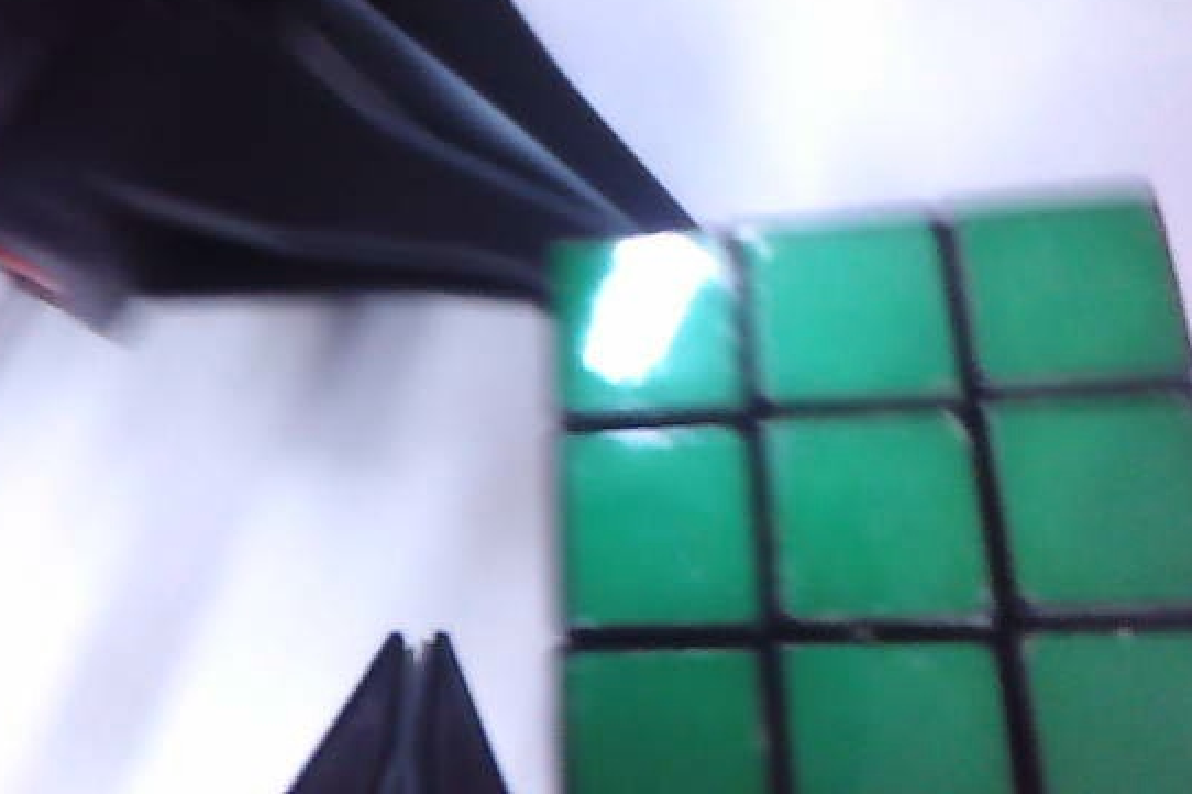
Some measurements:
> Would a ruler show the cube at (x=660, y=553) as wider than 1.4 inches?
no
